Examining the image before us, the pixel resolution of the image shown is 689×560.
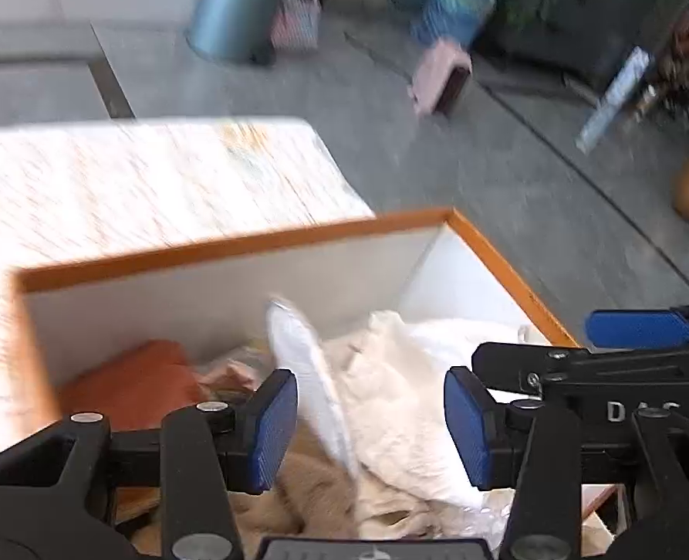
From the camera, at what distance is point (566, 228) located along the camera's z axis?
64.00 inches

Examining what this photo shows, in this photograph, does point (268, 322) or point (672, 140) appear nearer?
point (268, 322)

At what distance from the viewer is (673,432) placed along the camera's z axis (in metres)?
0.08

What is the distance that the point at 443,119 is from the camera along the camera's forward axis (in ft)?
5.96

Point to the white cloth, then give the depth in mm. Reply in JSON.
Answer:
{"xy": [410, 392], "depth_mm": 325}

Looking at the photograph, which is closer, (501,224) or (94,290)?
(94,290)

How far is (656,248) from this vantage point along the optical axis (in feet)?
5.96

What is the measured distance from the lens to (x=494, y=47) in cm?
244.9

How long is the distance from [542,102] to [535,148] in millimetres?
588

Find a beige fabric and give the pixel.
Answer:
(310, 488)

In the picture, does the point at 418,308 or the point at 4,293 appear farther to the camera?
the point at 418,308

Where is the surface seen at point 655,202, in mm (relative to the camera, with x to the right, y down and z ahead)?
(1294, -307, 2137)

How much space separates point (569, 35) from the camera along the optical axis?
8.347 ft

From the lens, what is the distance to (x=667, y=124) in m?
3.39

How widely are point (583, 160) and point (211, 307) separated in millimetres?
2112

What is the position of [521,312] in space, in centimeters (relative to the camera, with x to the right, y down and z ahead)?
(11.8, 2.2, 37.1)

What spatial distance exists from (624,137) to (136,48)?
7.614 feet

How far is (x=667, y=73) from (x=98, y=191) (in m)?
4.47

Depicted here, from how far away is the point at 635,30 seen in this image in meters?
2.86
